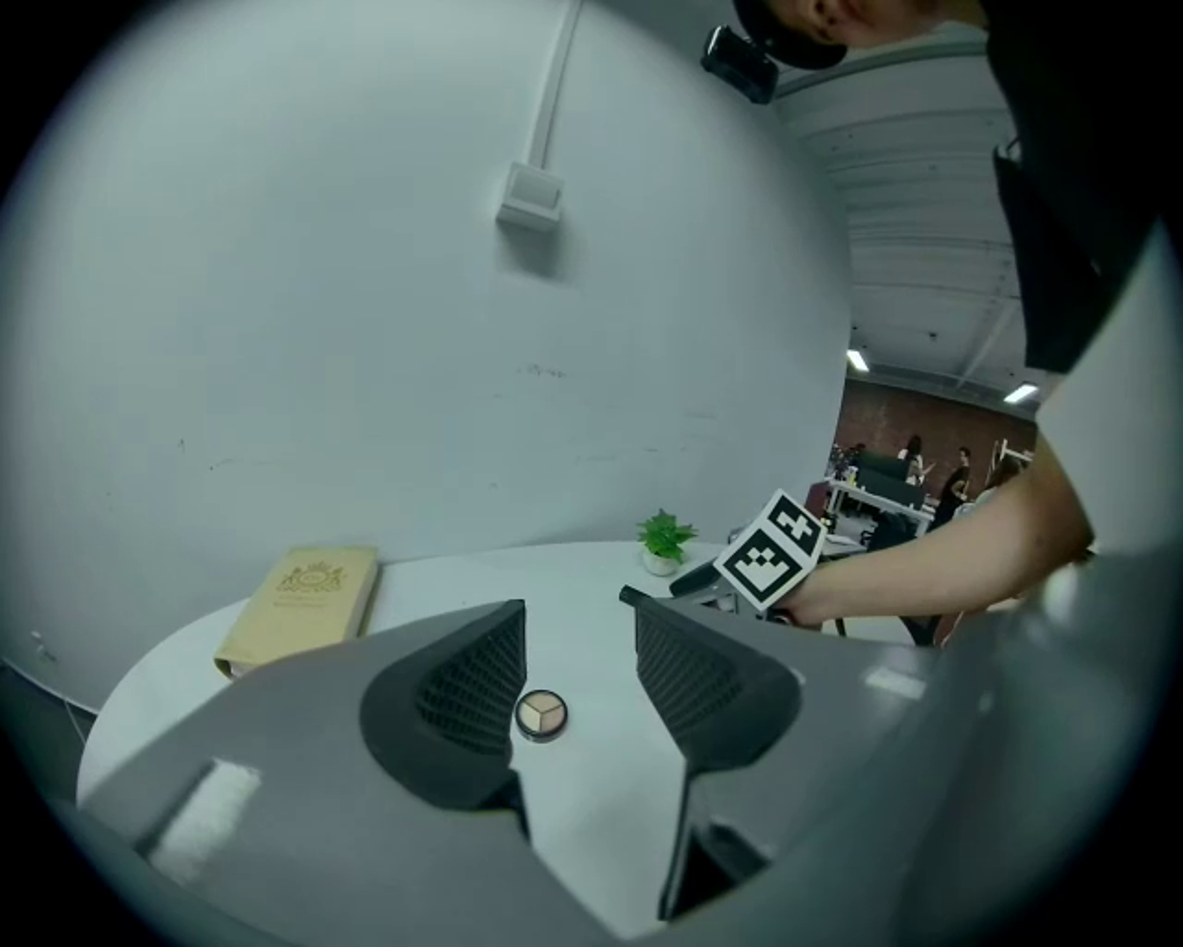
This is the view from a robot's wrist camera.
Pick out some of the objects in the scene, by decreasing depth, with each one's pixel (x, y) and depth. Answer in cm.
- small green potted plant: [662, 537]; 44.5 cm
- round makeup compact: [542, 716]; 20.8 cm

